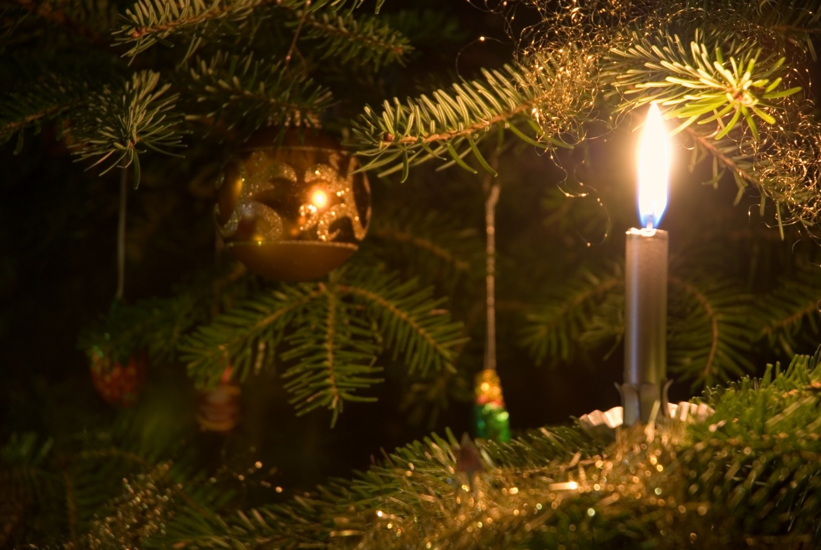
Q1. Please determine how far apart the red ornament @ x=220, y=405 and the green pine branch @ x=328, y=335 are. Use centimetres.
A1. Around 9.5 cm.

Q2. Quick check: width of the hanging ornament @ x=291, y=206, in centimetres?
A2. Around 5.5 cm, I'd say.

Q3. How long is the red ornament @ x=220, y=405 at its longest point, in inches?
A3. I'd guess 1.2 in.

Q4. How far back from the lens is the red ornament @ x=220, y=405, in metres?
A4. Maybe 0.498 m.

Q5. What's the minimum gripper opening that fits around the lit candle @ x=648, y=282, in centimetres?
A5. About 1.1 cm, judging by the image.

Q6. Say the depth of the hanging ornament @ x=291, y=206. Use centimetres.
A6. 39.1 cm.

